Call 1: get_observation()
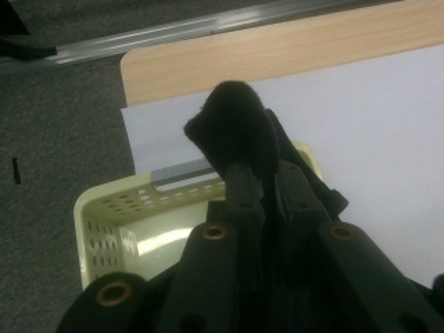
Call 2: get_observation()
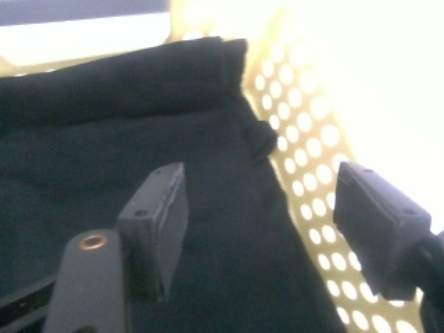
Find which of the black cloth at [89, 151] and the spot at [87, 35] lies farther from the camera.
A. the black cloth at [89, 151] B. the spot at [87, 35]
A
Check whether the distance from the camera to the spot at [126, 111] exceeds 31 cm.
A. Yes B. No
B
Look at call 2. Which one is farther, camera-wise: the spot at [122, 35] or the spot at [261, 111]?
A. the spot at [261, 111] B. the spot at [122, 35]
A
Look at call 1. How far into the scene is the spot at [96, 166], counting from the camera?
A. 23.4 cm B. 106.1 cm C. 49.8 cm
B
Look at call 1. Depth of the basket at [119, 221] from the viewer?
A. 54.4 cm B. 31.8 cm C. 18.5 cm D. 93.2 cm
B
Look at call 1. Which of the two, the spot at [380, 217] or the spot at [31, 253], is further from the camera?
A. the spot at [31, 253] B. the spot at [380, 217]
A
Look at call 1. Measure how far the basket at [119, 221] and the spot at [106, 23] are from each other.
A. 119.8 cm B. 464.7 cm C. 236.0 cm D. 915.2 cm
A
